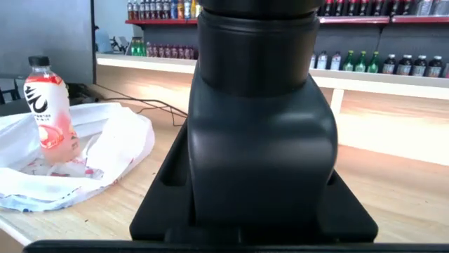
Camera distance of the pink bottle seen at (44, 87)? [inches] ~14.9 in.
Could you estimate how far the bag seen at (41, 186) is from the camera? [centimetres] ~31.7 cm.
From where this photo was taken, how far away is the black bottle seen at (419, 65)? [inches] ~58.4 in.
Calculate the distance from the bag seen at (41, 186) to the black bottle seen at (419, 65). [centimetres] ~199.9 cm.
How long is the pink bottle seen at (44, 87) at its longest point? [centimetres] ~19.1 cm.
